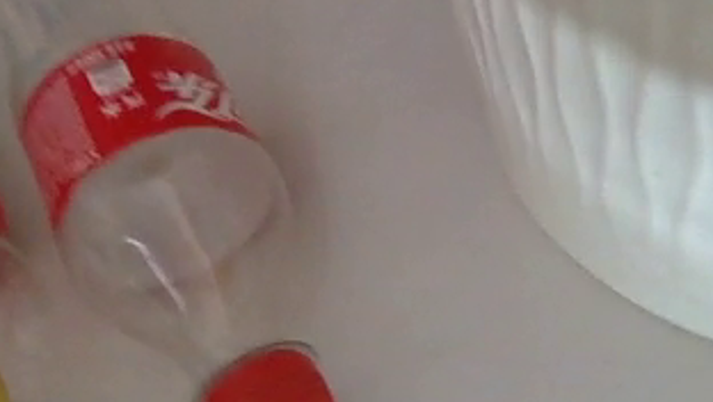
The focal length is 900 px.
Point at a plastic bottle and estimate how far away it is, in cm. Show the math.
Pixel: (165, 197)
Opposite edges: (59, 238), (243, 124)
Size in pixels = √((243 - 59)² + (238 - 124)²) = 216 px
True size ≈ 5.6 cm
Distance = focal length × true size / size in pixels = 900 × 5.6 / 216 = 23.3 cm
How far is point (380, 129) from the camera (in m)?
0.301
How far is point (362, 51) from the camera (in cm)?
32.5
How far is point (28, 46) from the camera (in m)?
0.276
